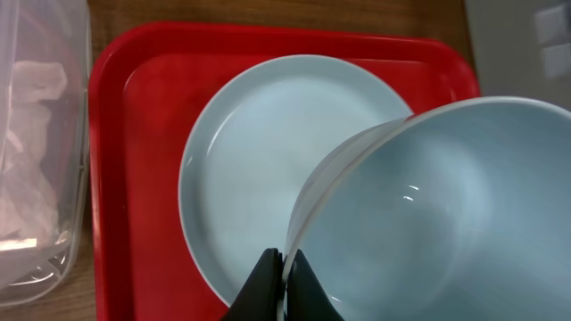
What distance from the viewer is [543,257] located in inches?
4.56

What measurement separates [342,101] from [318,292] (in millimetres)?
175

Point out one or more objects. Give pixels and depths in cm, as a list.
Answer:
- bowl (428, 205): 13.9 cm
- plate (251, 169): 19.4 cm

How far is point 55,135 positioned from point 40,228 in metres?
0.05

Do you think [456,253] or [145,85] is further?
[145,85]

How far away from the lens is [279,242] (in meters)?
0.19

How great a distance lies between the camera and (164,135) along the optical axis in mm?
185

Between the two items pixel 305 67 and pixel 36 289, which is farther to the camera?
pixel 305 67

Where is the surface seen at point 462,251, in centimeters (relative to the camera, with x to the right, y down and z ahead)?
(8.5, 4.3, 13.8)

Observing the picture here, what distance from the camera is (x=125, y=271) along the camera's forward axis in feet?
0.54

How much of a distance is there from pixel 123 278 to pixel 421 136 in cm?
17.4

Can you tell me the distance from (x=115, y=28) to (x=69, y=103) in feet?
0.20

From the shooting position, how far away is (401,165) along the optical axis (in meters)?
0.13

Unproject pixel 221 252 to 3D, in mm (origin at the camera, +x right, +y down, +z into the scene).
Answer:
(-40, 56, 178)

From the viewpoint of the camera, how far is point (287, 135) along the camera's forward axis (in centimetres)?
20.5

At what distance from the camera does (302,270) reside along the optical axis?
75 millimetres

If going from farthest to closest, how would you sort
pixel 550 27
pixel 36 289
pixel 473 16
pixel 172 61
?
1. pixel 473 16
2. pixel 550 27
3. pixel 172 61
4. pixel 36 289

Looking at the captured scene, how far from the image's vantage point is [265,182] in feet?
0.64
